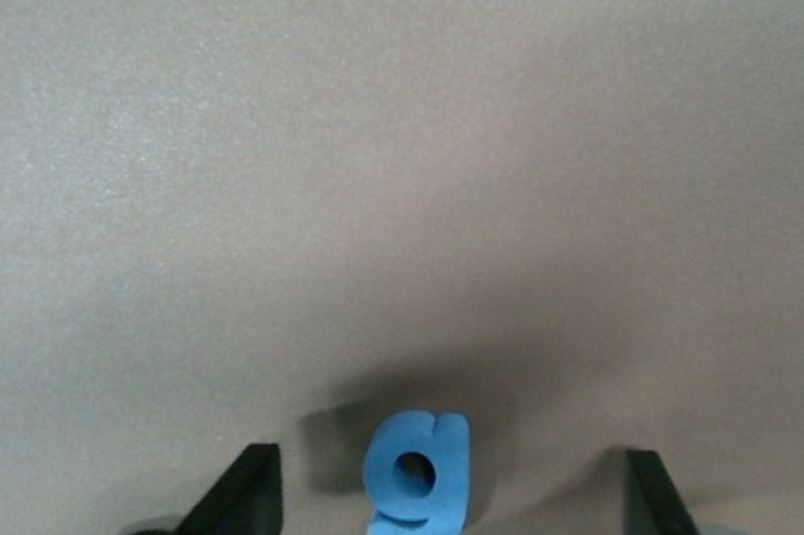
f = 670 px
- How far sideways, vertically and forward or back is the blue letter from the tool tip?
- Left 0.007 m, then up 0.013 m, then back 0.010 m.
